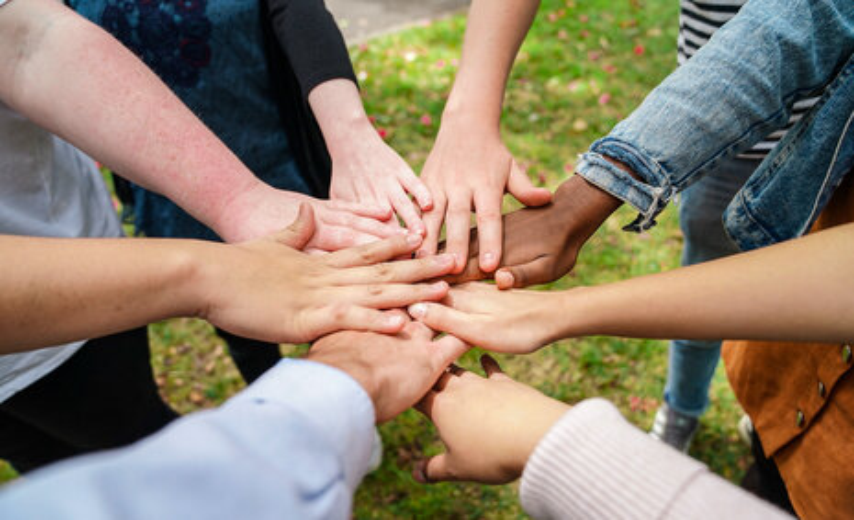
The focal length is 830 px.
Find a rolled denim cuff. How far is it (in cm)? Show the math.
Position in the image: (627, 182)
Edges: (590, 147), (663, 208)
Span in pixels = √((663 − 590)² + (208 − 147)²) = 95 px
Actual span ≈ 11.0 cm
Depth = focal length × actual span / span in pixels = 830 × 11.0 / 95 = 96.1 cm
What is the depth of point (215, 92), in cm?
111.3
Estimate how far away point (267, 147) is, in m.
1.174
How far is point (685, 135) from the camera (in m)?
0.926
